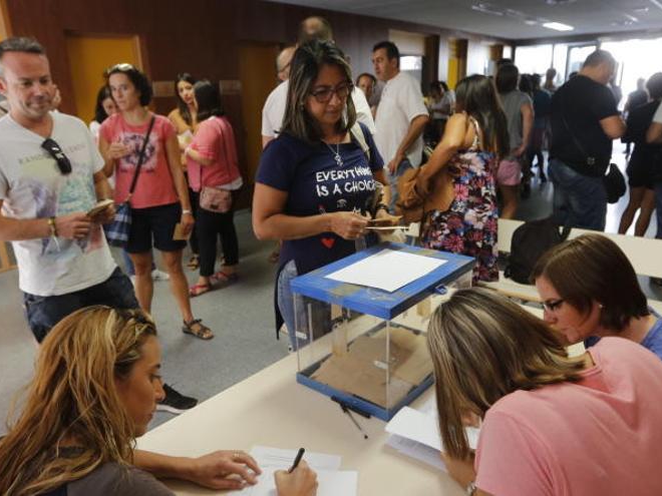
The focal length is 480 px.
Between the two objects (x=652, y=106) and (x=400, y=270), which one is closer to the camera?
(x=400, y=270)

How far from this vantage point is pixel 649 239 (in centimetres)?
246

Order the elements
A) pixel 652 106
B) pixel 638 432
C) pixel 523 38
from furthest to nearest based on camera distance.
pixel 523 38, pixel 652 106, pixel 638 432

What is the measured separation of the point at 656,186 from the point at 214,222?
330 centimetres

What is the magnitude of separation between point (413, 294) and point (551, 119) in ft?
9.09

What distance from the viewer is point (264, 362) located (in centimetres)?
278

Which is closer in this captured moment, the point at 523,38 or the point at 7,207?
the point at 7,207

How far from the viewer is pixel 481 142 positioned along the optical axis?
2325mm

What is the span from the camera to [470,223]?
2317 mm

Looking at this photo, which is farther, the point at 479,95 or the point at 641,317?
the point at 479,95

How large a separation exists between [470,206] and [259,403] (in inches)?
58.8

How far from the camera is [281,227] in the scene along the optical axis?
4.91ft

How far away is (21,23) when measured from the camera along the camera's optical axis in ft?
13.7

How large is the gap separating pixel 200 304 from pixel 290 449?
2674 mm

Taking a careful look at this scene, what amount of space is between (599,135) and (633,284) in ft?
7.79

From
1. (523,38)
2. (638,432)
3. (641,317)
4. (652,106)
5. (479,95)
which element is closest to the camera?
(638,432)

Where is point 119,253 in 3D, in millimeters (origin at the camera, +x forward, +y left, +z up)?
(4886, 2134, -51)

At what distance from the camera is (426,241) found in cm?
246

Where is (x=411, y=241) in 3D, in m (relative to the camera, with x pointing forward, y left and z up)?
(3.02, -0.51, 0.04)

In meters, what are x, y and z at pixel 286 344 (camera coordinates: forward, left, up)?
(2.90, 0.27, -0.58)

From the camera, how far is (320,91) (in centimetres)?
149

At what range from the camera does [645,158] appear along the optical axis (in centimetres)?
377

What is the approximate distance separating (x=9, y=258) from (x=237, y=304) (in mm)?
2425
